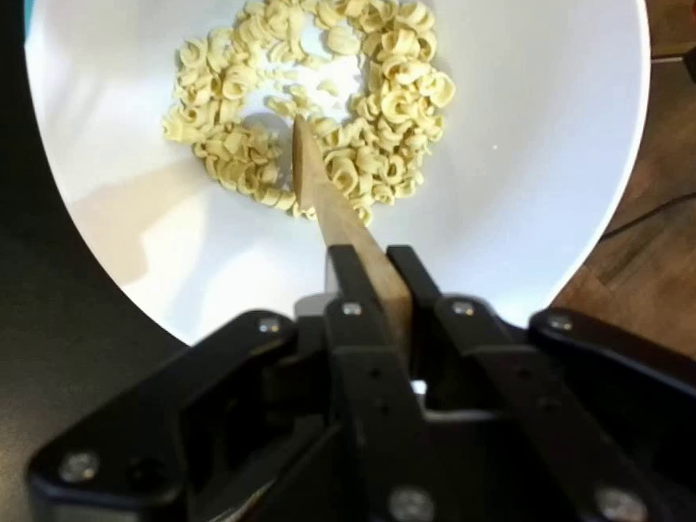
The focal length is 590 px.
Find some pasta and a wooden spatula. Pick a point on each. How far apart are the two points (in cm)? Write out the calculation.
Pasta: pixel (375, 147), depth ≈ 38.8 cm
Wooden spatula: pixel (392, 290), depth ≈ 14.3 cm
Offset across the image ≈ 8.1 cm
Depth offset = 38.8 - 14.3 = 24.5 cm
Straight-line distance = sqrt(offset across the image^2 + depth offset^2) = sqrt(8.1^2 + 24.5^2) = 25.8 cm
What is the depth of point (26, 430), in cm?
47.8
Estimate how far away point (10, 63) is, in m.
0.40
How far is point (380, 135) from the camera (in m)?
0.38
